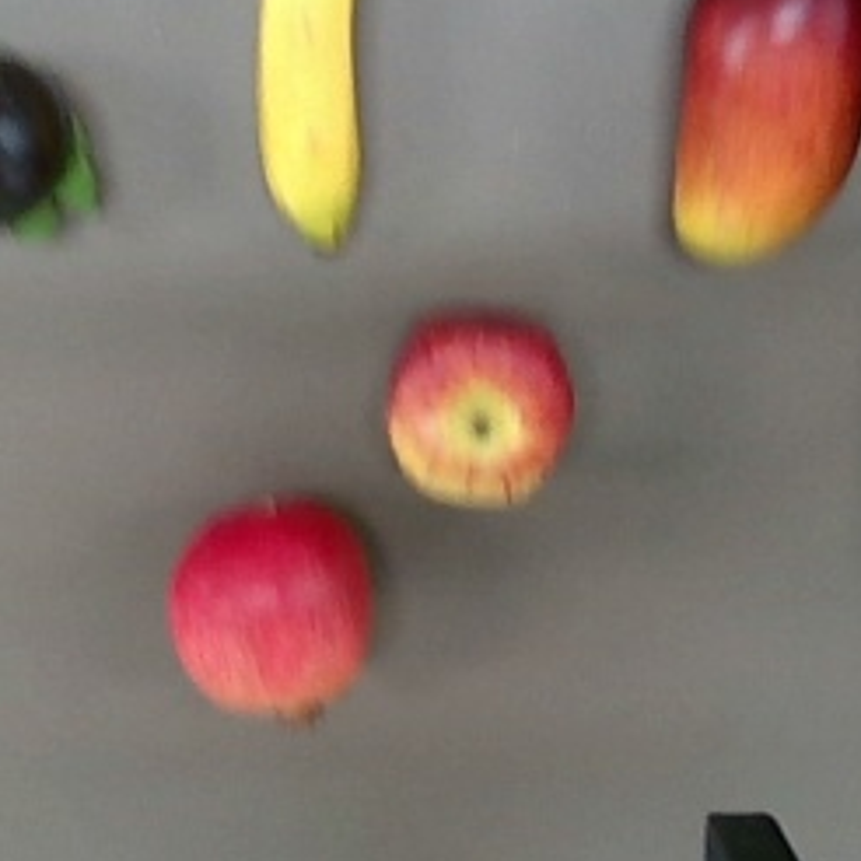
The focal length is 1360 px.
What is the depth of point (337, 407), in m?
0.53
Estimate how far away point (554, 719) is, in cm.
55.8
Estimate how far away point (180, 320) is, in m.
0.52
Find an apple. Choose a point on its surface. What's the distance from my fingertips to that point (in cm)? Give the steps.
Where the fingertips would meet: at (314, 849), depth ≈ 16.4 cm
Apple: at (477, 390), depth ≈ 45.9 cm
Forward = object depth - fingertip depth = 45.9 - 16.4 = 29.5 cm
Right of the fingertips ≈ 3.7 cm
Down from the fingertips ≈ -4.4 cm
Distance = √(forward² + right² + down²) = √(29.5² + 3.7² + (-4.4)²) = 30.1 cm
